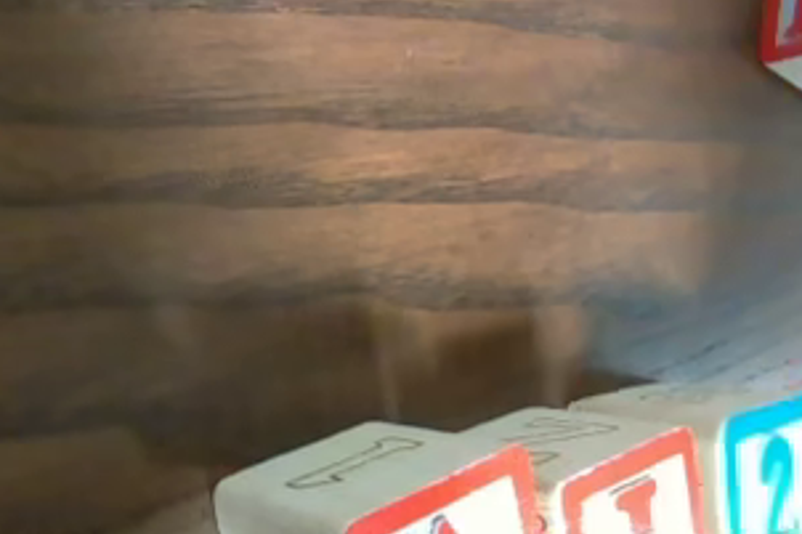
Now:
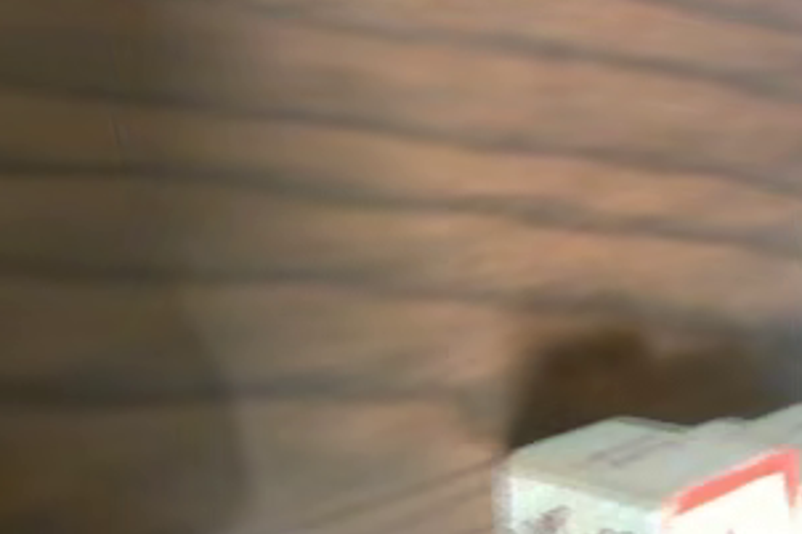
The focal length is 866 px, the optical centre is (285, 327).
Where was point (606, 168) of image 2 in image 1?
[326, 130]
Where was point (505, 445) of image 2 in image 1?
[224, 463]
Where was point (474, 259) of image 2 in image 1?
[147, 252]
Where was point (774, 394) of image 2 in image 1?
[593, 363]
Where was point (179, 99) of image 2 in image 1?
out of view
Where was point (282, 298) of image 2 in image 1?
out of view
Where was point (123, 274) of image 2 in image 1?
out of view
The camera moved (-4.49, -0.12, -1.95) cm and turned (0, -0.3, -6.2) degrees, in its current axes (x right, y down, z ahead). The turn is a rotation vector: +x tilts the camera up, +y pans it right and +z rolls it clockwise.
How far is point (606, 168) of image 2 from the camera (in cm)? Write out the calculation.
In image 1: (326, 130)
Lens distortion: small
Without the rotation = (326, 130) rotated by (0, 0.3, 6.2) degrees = (352, 136)
Parallax in x = 352 - 606 = -254 px
Pixels from centre = 352 - 285 = 67 px
Depth = (focal length · move right - pixels from centre · move ahead) / parallax = (866 · (-4.49) - 67 · (-1.95)) / (-254) = (-3888.34 - (-130.65)) / (-254) = -3757.69 / (-254) = 14.8 cm
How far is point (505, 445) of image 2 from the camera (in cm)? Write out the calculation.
In image 1: (224, 463)
Lens distortion: small
Without the rotation = (224, 463) rotated by (0, 0.3, 6.2) degrees = (214, 456)
Parallax in x = 214 - 505 = -291 px
Pixels from centre = 214 - 285 = -71 px
Depth = (focal length · move right - pixels from centre · move ahead) / parallax = (866 · (-4.49) - (-71) · (-1.95)) / (-291) = (-3888.34 - 138.45) / (-291) = -4026.79 / (-291) = 13.8 cm
